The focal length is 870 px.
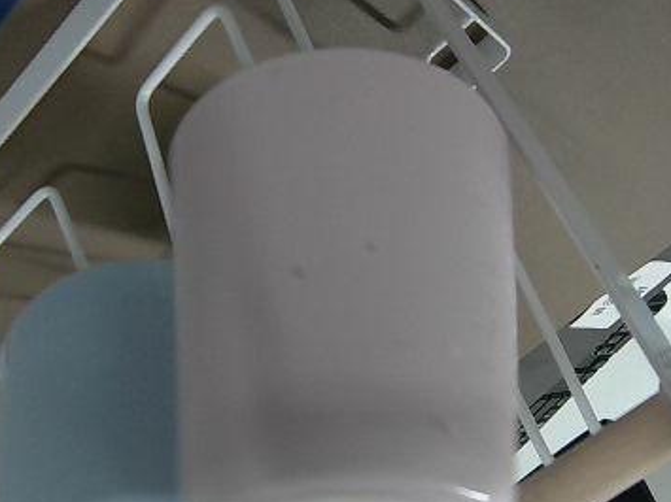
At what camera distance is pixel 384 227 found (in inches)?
6.13

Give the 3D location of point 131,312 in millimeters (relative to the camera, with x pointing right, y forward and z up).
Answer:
(-45, 200, -14)

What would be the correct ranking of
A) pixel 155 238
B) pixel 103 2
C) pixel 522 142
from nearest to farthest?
pixel 522 142, pixel 103 2, pixel 155 238

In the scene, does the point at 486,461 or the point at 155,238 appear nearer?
the point at 486,461

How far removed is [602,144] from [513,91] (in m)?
0.076

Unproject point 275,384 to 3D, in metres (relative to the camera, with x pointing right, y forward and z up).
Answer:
(-0.010, 0.148, -0.022)

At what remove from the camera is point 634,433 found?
180 millimetres

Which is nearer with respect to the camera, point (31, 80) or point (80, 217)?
point (31, 80)

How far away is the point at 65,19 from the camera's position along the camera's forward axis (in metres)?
0.256

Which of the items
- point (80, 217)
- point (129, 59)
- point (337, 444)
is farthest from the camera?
point (80, 217)

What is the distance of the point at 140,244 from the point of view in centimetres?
34.0

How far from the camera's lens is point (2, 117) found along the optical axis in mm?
268

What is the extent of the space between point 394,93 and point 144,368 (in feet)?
0.258

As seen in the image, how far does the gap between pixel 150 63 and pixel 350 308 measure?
154 mm

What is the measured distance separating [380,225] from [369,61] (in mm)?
33

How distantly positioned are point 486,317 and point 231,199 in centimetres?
5.2

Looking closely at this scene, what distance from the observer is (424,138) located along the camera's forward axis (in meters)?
0.165

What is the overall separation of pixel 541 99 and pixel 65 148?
19.0 centimetres

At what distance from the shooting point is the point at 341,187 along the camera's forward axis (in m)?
0.157

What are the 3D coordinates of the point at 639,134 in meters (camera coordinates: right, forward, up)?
(0.146, 0.409, 0.056)

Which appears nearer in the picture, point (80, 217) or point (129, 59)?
point (129, 59)

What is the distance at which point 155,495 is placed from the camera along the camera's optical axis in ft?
0.554

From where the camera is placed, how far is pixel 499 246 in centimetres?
17.3
